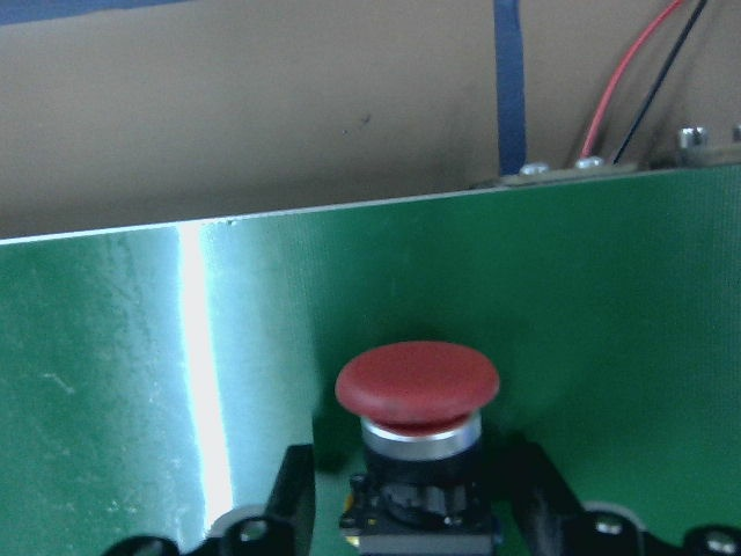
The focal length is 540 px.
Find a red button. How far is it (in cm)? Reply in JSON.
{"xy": [412, 387], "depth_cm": 13.0}
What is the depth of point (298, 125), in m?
0.214
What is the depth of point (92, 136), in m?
0.222
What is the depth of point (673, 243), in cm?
14.1
